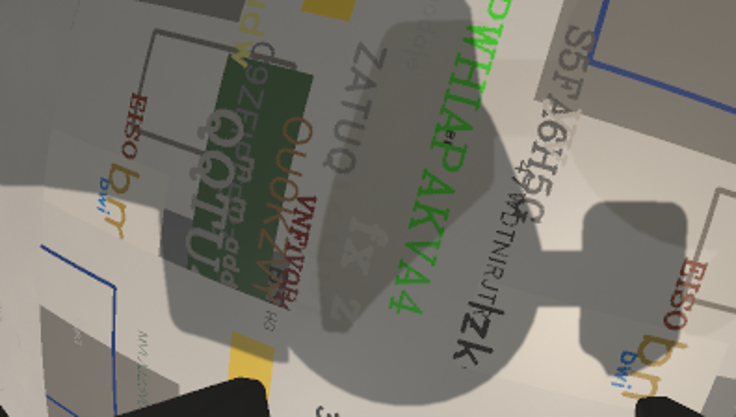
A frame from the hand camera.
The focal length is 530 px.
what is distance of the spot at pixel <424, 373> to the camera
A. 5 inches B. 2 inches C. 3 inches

A.

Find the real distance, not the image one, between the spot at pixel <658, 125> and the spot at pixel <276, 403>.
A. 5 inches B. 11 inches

A.

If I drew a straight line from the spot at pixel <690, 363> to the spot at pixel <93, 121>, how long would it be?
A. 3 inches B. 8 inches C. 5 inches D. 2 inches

B.

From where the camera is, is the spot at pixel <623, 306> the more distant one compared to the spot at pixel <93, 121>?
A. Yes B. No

B.

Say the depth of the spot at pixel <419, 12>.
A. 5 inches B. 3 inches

A.

